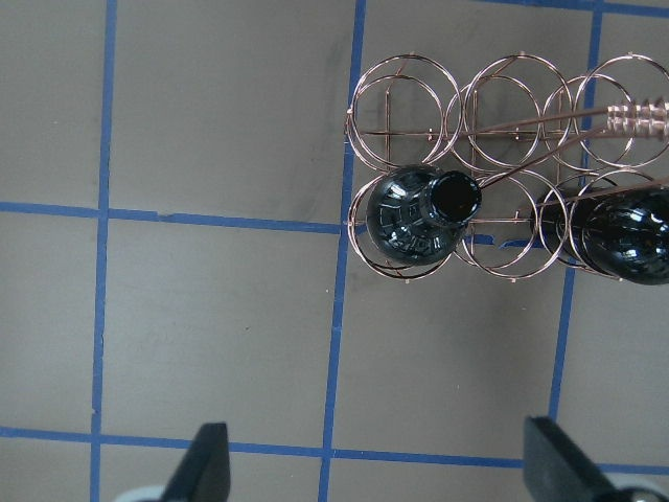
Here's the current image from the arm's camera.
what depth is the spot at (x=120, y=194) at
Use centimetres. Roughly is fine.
It's about 49 centimeters away.
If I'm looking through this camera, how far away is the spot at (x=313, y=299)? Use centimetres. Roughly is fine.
Roughly 50 centimeters.
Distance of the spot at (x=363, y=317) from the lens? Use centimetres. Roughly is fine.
That's 50 centimeters.
